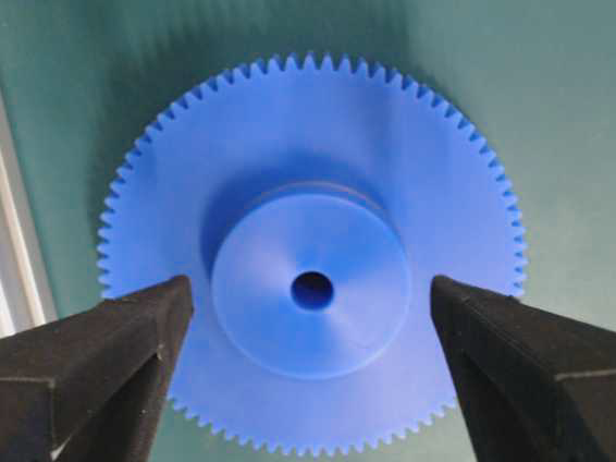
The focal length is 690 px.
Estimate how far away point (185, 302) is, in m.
0.157
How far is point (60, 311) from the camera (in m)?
0.234
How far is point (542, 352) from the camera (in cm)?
10.6
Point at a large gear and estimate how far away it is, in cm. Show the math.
Position in the image: (272, 165)
Edges: (208, 81), (426, 425)
Apparent size = sqrt((426 - 208)^2 + (425 - 81)^2) = 407 px
True size: about 13.1 cm
Distance = focal length * true size / apparent size = 690 * 13.1 / 407 = 22.2 cm
